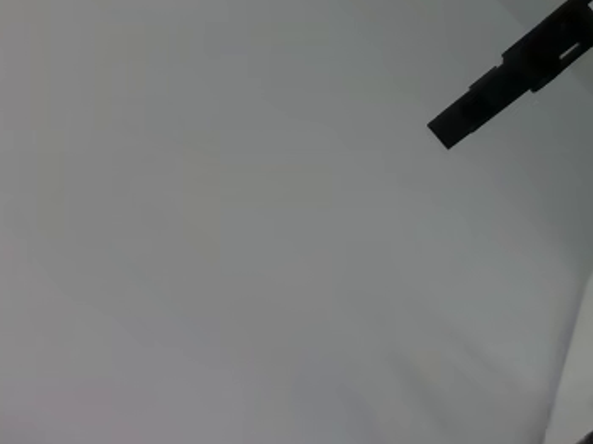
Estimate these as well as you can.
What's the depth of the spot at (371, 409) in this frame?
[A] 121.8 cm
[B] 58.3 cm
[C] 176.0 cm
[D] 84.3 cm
B
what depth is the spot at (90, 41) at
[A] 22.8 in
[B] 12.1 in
A
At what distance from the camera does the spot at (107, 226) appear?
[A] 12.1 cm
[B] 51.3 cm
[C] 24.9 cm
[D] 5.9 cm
B
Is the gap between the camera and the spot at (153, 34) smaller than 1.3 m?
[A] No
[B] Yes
B
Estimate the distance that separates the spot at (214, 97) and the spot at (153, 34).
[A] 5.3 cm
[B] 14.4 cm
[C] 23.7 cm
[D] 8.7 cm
A
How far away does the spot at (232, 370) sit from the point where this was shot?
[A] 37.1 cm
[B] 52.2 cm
B
